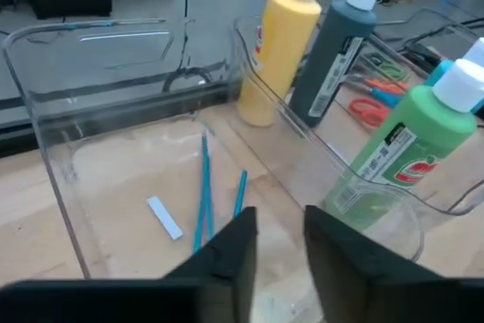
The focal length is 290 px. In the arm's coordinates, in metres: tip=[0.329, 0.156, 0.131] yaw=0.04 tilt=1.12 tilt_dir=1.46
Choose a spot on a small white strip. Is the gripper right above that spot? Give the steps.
Small white strip: at (165, 218)
Spot straight below the gripper: (208, 319)
Gap right in the picture ≈ -0.046 m
Gap up in the picture ≈ 0.076 m
Picture right, in the arm's axes = (cos(yaw), sin(yaw)) = (cos(0.04), sin(0.04)) = (0.999, 0.040)
Picture up, in the arm's axes = (-sin(yaw), cos(yaw)) = (-0.040, 0.999)
Move = gap right · picture right + gap up · picture up = -0.046 · (0.999, 0.040) + 0.076 · (-0.040, 0.999) = (-0.049, 0.074) m
Goal = tip + move = (0.329, 0.156) + (-0.049, 0.074) = (0.280, 0.230) m
Length of the move = √((-0.049)² + 0.074²) = 0.089 m
Lined up (within 0.02 m)? 0.089 ≥ 0.02, so no
